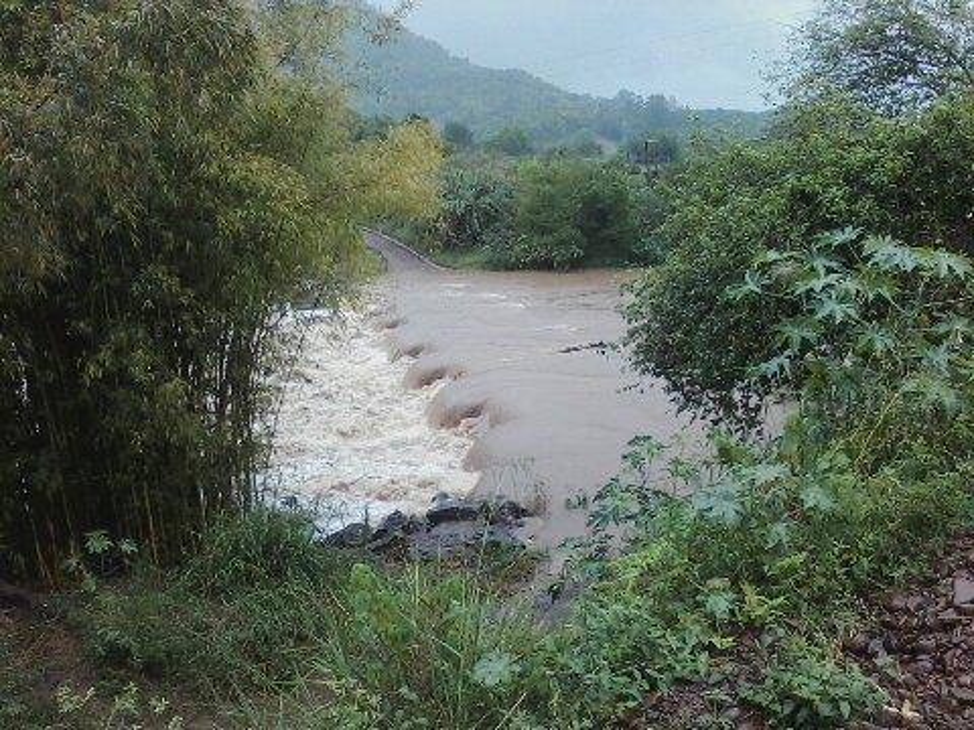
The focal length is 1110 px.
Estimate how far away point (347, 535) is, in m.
7.50
